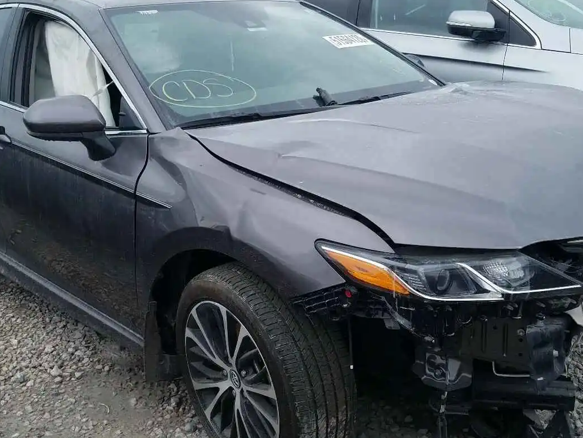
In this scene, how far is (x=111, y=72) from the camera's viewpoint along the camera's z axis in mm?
2841

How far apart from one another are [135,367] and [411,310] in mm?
1757

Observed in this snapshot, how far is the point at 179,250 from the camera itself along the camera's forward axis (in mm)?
2489

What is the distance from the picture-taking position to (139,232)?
2.63 meters

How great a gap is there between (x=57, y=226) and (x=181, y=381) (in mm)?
861

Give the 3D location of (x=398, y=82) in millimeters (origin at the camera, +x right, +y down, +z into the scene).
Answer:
(483, -617, 3333)

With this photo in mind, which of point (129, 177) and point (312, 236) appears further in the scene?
point (129, 177)

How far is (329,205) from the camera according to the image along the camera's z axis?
215 cm

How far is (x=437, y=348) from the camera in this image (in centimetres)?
210

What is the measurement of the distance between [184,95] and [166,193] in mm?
482

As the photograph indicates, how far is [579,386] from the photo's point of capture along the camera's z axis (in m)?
3.00

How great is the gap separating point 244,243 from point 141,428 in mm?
1077

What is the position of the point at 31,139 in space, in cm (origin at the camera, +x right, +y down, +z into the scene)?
(-113, -34, 317)

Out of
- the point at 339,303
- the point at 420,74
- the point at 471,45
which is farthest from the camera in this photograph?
the point at 471,45

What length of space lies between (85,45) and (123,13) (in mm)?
220

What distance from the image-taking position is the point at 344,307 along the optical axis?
2.07 m

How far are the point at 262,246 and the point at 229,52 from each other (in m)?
1.18

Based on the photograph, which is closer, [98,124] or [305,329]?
[305,329]

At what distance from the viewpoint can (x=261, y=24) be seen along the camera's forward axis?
11.0 ft

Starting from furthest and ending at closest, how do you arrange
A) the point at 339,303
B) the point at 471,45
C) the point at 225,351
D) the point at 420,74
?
1. the point at 471,45
2. the point at 420,74
3. the point at 225,351
4. the point at 339,303

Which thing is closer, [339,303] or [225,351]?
[339,303]

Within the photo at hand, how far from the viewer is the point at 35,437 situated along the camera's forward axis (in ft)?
9.33

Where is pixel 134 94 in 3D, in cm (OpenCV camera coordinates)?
(-59, -47, 276)
